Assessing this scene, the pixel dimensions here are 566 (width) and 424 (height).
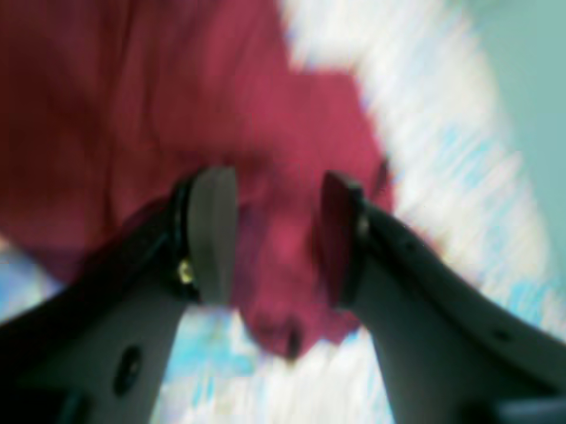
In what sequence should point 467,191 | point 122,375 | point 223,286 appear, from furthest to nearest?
1. point 467,191
2. point 223,286
3. point 122,375

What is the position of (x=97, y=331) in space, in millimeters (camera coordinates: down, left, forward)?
(21, 33, 56)

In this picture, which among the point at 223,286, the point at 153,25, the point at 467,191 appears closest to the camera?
the point at 223,286

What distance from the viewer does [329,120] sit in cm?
26.7

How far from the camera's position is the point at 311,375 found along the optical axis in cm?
22.5

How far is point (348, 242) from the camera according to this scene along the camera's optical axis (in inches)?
3.48

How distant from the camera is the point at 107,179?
0.17m

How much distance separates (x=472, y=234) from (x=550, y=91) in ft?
0.62

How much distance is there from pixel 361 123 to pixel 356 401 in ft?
0.76

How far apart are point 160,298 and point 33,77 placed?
0.474 ft

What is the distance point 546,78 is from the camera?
386 millimetres

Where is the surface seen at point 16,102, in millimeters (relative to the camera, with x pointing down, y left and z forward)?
(-52, 127, 149)

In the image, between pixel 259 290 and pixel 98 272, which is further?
pixel 259 290

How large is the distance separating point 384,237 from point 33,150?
0.17m

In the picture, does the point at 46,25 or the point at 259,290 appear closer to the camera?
the point at 46,25

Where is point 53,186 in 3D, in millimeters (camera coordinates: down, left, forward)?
(-12, 113, 155)

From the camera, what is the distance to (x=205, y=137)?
20.6cm

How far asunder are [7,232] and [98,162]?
0.05 m

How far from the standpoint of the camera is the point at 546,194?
44.8 centimetres

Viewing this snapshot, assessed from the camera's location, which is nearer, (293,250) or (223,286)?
(223,286)

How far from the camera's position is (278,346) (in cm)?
21.1

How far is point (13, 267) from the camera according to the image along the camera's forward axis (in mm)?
139

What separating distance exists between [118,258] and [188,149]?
0.14 m
